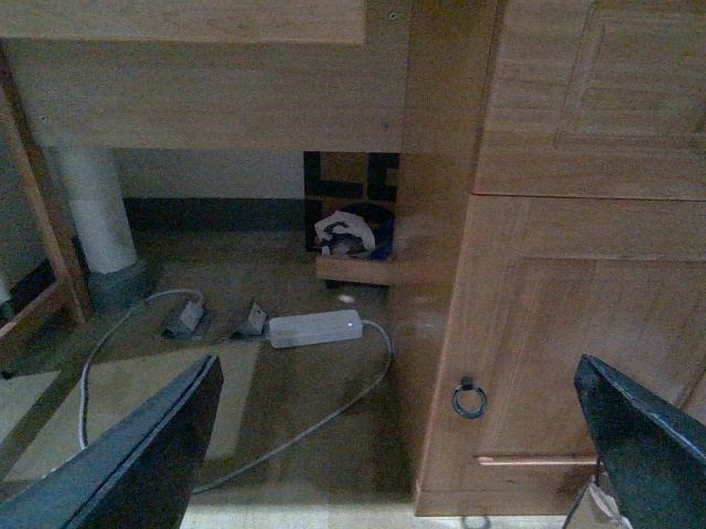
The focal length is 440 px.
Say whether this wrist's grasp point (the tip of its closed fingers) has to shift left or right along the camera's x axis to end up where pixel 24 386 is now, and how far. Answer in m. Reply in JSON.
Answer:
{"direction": "left", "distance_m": 0.643}

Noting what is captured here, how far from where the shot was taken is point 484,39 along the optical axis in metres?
0.37

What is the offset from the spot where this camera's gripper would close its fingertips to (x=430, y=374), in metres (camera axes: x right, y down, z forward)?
(0.089, 0.108, 0.449)

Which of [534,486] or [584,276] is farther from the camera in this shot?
[534,486]

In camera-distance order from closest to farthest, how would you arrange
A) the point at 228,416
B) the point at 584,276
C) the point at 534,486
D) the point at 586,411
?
the point at 586,411, the point at 584,276, the point at 534,486, the point at 228,416

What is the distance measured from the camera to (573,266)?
0.44m

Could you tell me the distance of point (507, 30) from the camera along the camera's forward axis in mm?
337

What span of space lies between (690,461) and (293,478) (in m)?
0.73

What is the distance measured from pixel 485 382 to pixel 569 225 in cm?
20.9

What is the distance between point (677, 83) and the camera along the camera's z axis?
35.8cm

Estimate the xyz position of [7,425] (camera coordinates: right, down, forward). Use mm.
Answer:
(-624, 282, 784)

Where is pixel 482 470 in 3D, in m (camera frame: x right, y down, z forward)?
(0.179, 0.278, 0.606)

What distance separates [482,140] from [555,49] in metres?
0.09

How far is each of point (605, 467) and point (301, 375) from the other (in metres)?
0.84

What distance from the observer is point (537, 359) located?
0.50 metres

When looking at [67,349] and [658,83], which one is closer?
[658,83]

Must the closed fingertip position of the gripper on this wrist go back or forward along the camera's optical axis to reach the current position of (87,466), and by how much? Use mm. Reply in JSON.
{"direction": "back", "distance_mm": 35}

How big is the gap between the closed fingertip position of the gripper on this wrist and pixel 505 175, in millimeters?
339

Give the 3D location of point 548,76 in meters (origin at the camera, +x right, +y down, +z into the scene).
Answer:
(0.158, -0.157, 0.353)

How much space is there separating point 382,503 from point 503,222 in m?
0.49

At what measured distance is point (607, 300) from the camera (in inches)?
18.13

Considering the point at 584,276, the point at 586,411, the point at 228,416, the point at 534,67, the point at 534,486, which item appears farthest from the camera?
the point at 228,416

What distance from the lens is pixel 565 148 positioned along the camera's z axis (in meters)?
0.38

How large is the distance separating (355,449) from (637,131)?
631mm

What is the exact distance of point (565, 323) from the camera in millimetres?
473

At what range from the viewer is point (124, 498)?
0.212 feet

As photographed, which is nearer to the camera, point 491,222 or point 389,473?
point 491,222
